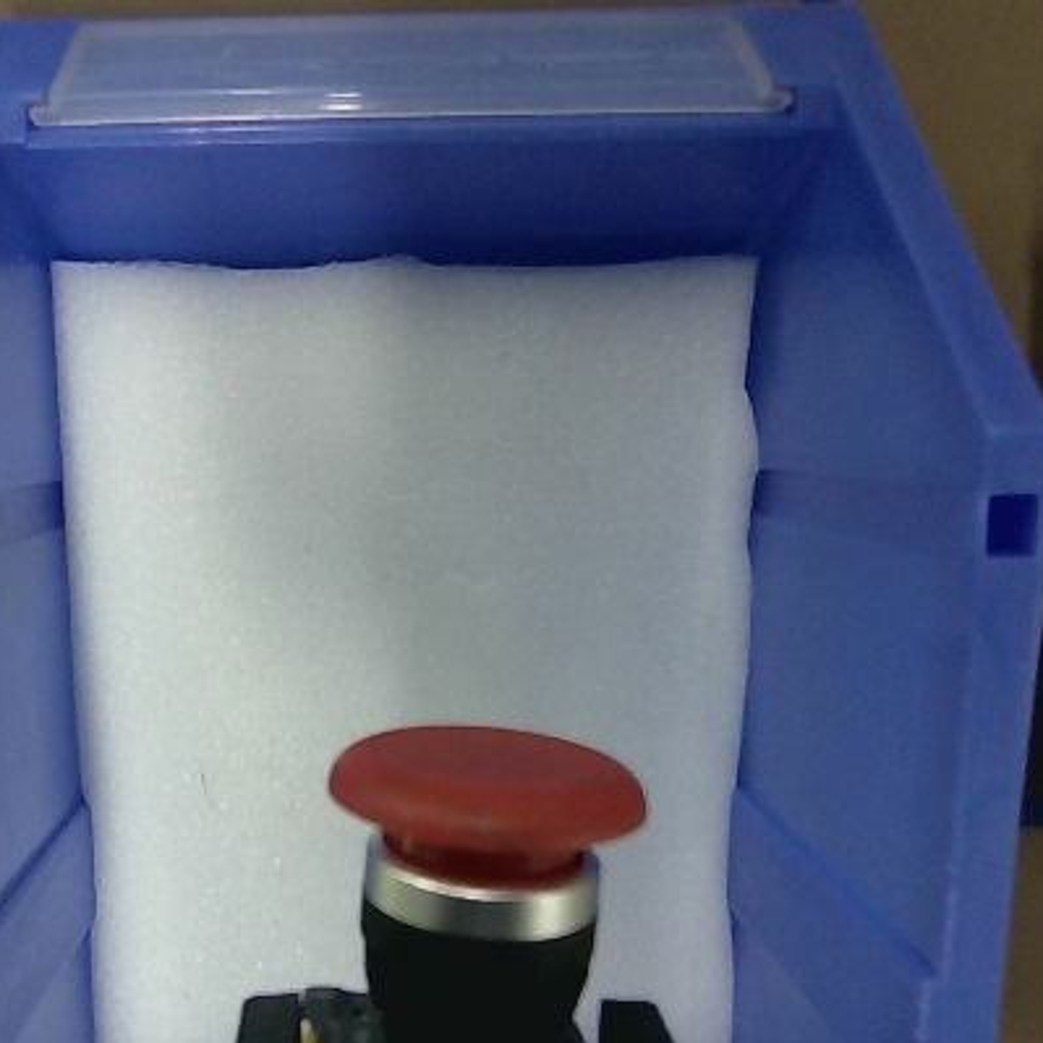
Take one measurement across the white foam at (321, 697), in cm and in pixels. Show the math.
Actual size: about 17.0 cm
Edge pixels: (80, 701), (741, 691)
Apparent size = sqrt((741 - 80)^2 + (701 - 691)^2) = 661 px
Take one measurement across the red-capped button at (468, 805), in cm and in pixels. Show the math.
Actual size: about 3.5 cm
Edge pixels: (343, 805), (646, 805)
Apparent size = 646 - 343 = 303 px
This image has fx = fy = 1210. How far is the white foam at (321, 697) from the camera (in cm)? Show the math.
Depth = focal length * actual size / apparent size = 1210 * 17.0 / 661 = 31.1 cm
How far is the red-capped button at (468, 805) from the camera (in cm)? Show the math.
Depth = focal length * actual size / apparent size = 1210 * 3.5 / 303 = 14.0 cm
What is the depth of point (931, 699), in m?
0.214
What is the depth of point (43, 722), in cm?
28.6
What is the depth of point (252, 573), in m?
0.307
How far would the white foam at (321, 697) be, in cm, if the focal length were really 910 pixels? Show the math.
Depth = focal length * actual size / apparent size = 910 * 17.0 / 661 = 23.4 cm
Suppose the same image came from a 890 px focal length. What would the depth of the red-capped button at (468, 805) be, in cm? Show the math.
Depth = focal length * actual size / apparent size = 890 * 3.5 / 303 = 10.3 cm
